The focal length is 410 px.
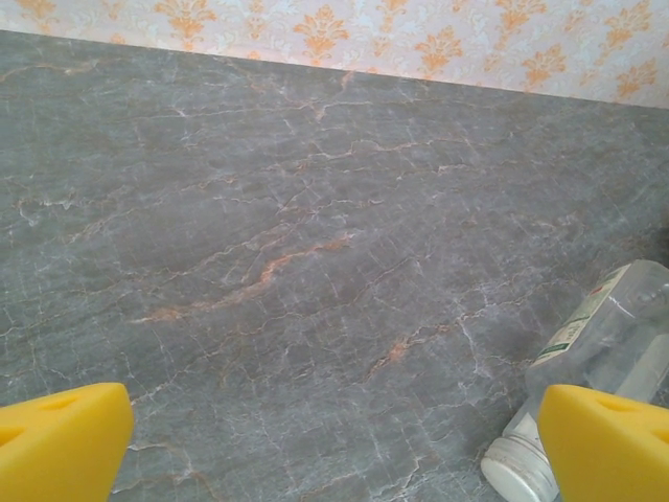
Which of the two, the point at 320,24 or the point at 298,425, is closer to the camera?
the point at 298,425

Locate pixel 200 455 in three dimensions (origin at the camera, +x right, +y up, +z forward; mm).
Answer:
(-76, -120, 240)

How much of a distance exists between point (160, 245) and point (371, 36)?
331 mm

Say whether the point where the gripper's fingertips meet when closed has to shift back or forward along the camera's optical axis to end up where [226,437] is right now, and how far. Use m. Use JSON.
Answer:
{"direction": "forward", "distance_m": 0.155}

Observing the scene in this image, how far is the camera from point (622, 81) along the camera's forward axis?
543 millimetres

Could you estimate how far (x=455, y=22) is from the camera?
17.95 inches

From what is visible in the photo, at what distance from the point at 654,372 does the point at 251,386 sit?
0.327 m

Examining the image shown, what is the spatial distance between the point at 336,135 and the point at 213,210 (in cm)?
15.5

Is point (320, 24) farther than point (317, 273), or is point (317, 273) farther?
point (320, 24)

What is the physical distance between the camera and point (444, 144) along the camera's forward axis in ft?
1.455

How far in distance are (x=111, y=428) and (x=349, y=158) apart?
1.140 feet

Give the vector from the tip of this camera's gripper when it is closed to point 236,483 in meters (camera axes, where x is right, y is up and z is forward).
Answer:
(-0.055, -0.099, 0.143)

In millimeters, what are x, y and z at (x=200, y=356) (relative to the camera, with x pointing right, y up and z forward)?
(-86, -69, 272)

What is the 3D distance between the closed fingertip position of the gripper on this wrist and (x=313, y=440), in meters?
0.184

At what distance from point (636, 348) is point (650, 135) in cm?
35.2

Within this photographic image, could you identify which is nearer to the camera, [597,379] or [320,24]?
[597,379]

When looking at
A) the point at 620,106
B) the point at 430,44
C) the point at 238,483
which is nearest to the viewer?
the point at 238,483

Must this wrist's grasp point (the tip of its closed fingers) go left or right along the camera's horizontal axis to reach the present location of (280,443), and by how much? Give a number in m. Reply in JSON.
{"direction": "left", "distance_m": 0.031}

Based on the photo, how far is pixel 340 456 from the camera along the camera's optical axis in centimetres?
25.5

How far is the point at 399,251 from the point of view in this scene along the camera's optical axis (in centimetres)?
35.2

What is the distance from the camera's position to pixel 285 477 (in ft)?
0.797

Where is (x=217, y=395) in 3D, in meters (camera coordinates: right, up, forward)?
(-0.071, -0.091, 0.260)

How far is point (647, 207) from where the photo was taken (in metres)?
0.455

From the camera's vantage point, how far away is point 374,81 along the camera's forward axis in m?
0.483

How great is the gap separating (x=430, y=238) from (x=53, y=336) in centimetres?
29.4

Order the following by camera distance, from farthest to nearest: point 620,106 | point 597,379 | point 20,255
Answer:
1. point 620,106
2. point 597,379
3. point 20,255

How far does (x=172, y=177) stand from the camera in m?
0.347
